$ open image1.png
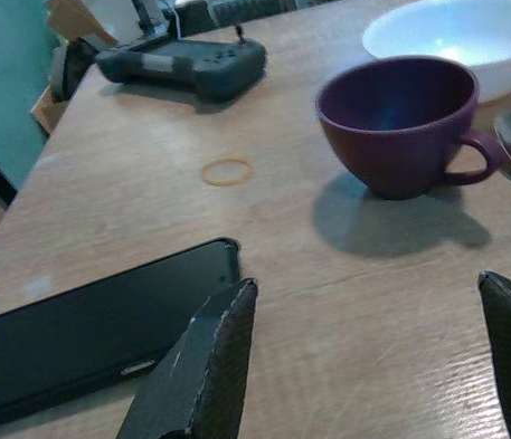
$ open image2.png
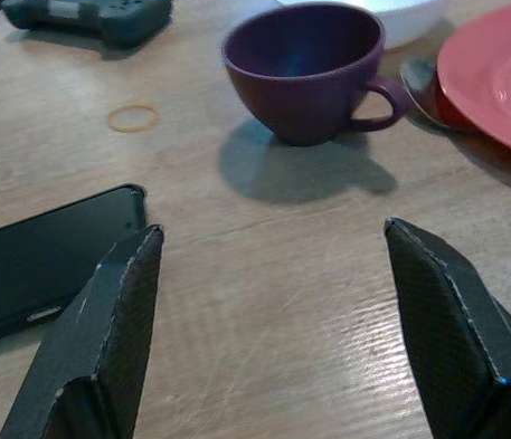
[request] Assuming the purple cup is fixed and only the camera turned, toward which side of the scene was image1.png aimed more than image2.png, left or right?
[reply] left
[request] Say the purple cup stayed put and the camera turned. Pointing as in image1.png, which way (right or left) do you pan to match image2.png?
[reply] right
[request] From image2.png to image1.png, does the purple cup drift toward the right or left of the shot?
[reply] right
